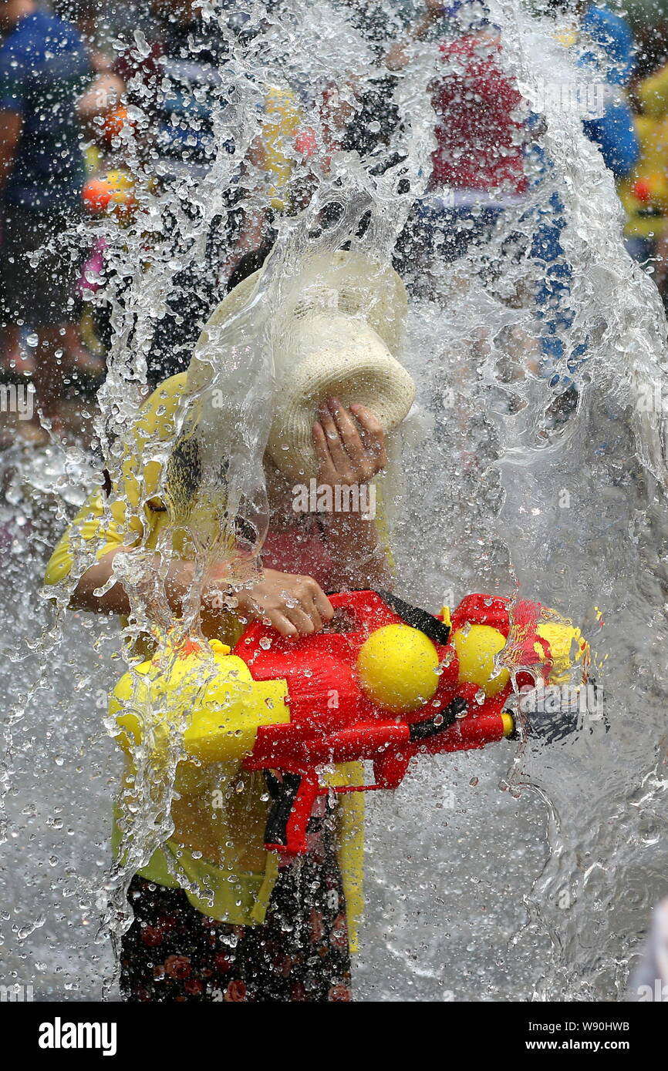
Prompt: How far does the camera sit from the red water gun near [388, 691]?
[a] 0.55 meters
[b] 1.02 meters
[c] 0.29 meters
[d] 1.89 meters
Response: [d] 1.89 meters

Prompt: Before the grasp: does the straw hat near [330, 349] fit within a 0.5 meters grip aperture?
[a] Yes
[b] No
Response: [a] Yes

